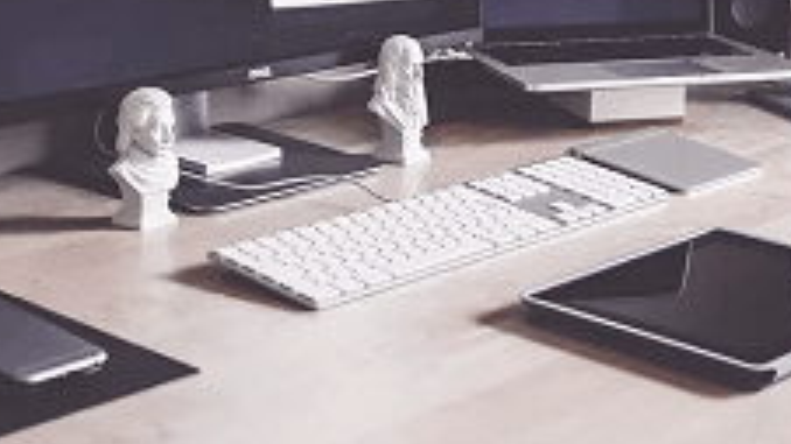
Input: Range to the white wireless keyboard at (435, 232)?
Output: I'd say 171 cm.
Input: Estimate the distance from the camera to the tablet at (733, 305).
Output: Looks like 159 cm.
